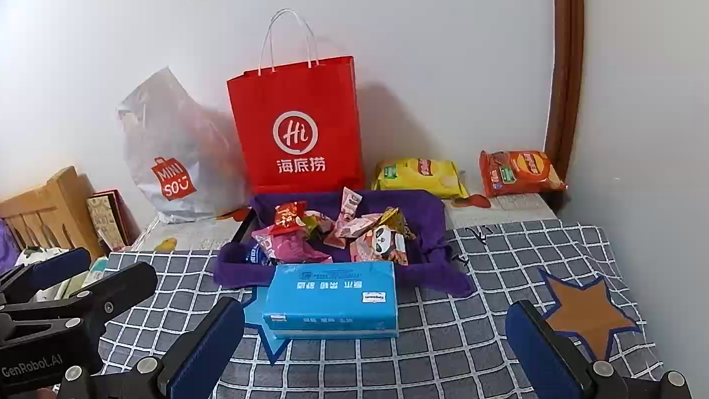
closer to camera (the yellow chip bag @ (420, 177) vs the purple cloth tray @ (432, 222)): The purple cloth tray
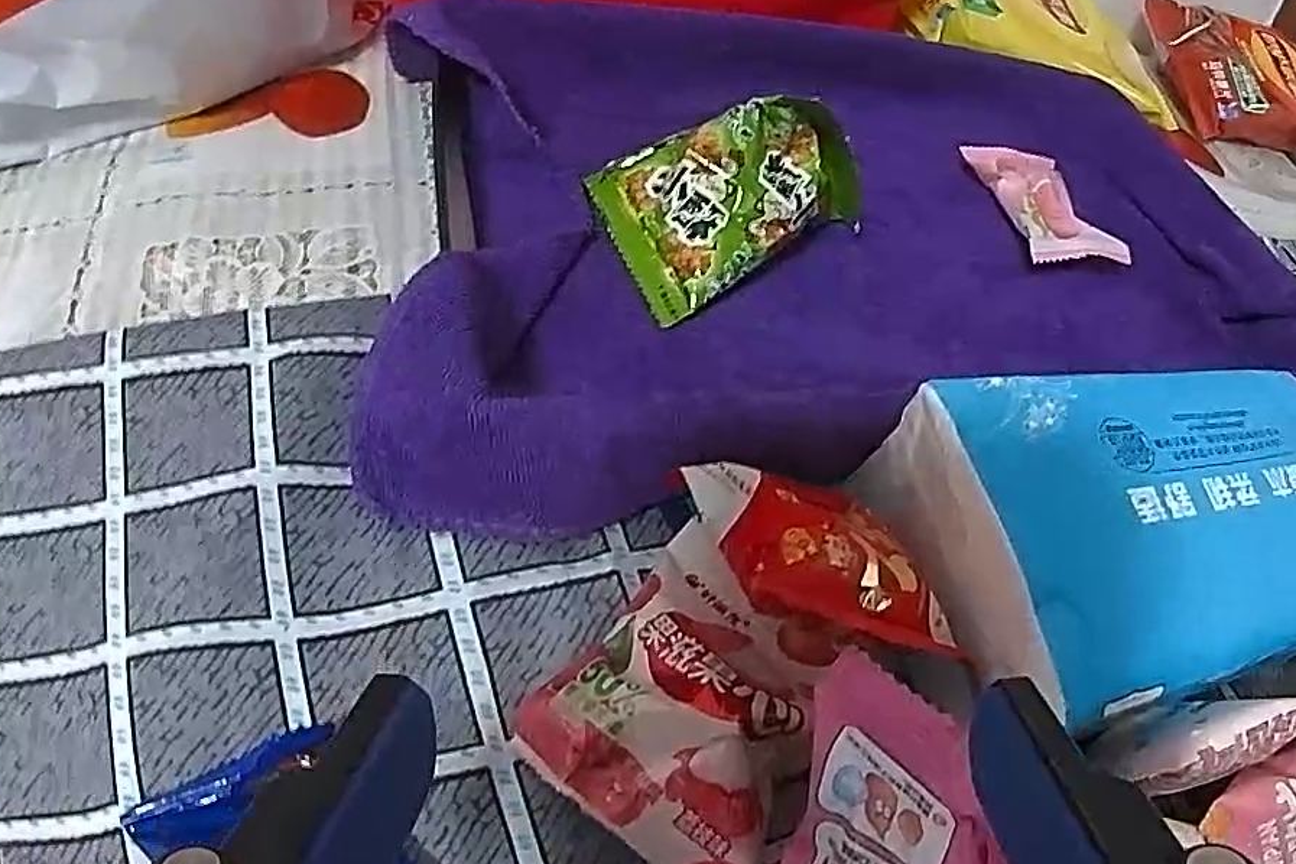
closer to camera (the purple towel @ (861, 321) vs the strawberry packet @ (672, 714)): The strawberry packet
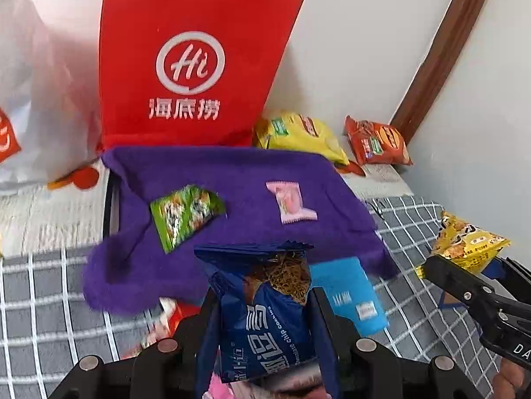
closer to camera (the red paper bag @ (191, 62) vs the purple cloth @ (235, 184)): The red paper bag
